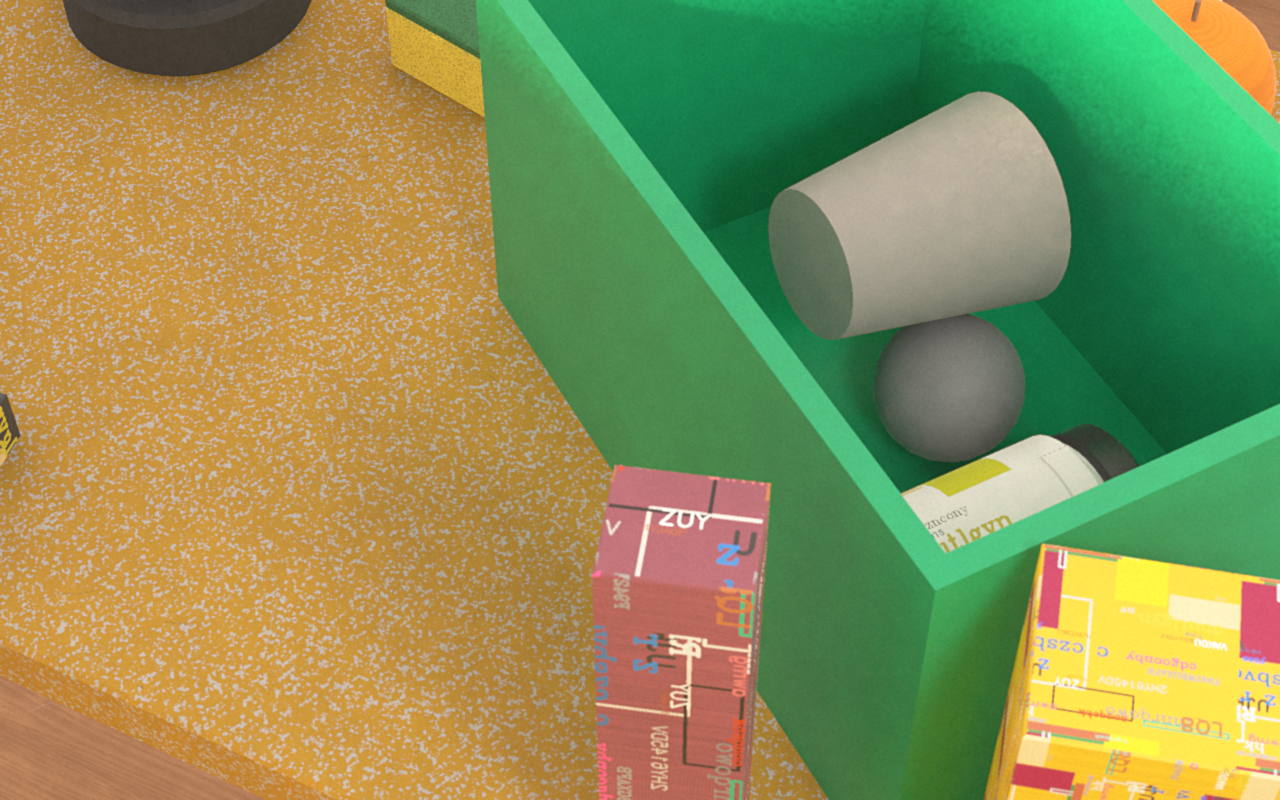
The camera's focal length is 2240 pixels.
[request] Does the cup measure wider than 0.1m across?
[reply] No.
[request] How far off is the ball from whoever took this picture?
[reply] 0.815m.
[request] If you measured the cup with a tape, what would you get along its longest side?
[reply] 0.107m.
